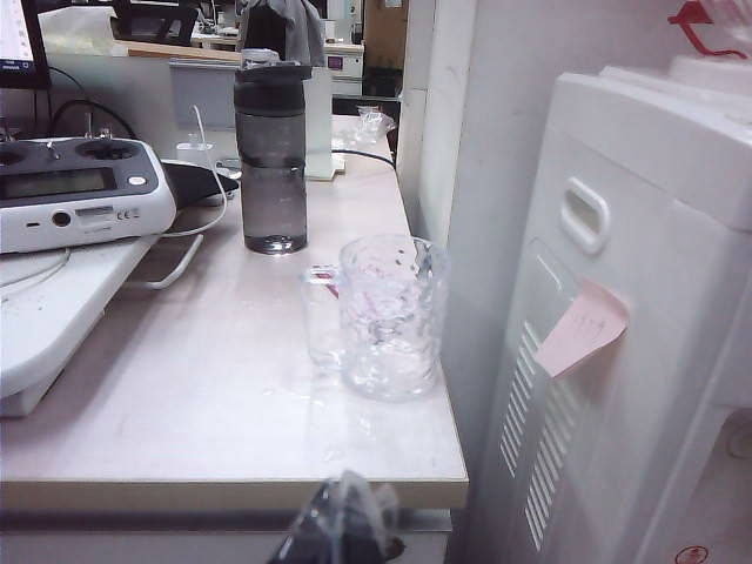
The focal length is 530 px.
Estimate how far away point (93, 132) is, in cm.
73.5
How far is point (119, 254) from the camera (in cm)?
43.4
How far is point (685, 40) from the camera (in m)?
0.484
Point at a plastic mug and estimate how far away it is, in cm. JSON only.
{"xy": [388, 315], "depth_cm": 34.6}
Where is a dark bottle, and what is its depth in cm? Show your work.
Location: (272, 154)
Endpoints: (268, 254), (272, 66)
Apparent span = √((272 − 268)² + (254 − 66)²) = 188 px
Actual span ≈ 19.4 cm
Distance from the camera = focal length × actual span ÷ apparent span = 530 × 19.4 ÷ 188 = 54.7 cm
